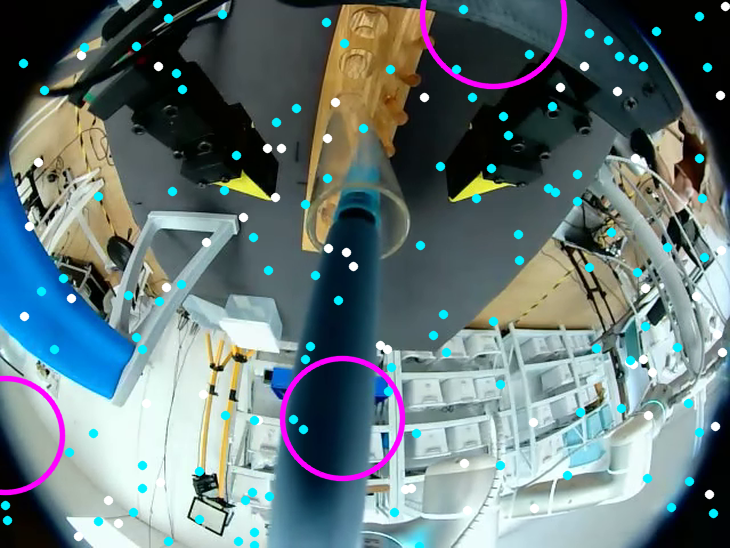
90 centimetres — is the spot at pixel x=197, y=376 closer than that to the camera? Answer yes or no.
No
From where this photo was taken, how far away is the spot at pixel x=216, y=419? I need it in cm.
161.9
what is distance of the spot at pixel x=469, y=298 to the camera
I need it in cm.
44.5
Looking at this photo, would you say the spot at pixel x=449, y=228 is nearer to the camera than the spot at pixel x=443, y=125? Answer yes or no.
No
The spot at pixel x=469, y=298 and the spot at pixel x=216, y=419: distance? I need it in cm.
226.3
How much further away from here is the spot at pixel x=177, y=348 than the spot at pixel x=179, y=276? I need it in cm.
171.6
